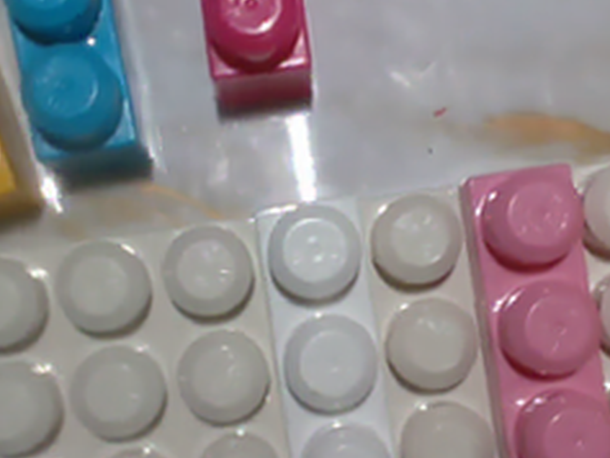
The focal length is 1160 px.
[request] Kindly provide the distance between the surface at (258, 436) and the surface at (343, 420).
[1] 2.9cm
[2] 1.6cm
[3] 5.1cm
[reply] [1] 2.9cm
[request] Kindly provide the distance between the surface at (158, 6) and the surface at (263, 253).
[1] 10.0cm
[2] 4.7cm
[reply] [1] 10.0cm
[request] Kindly provide the distance between the surface at (559, 325) and the surface at (166, 361).
[1] 8.0cm
[2] 5.4cm
[3] 11.8cm
[reply] [3] 11.8cm
[request] How far from the camera would you say the surface at (559, 325) is?
[1] 19.3cm
[2] 32.6cm
[3] 54.9cm
[reply] [2] 32.6cm
[request] Camera distance of the surface at (106, 400)?
[1] 70.9cm
[2] 102.0cm
[3] 34.3cm
[4] 49.3cm
[reply] [3] 34.3cm
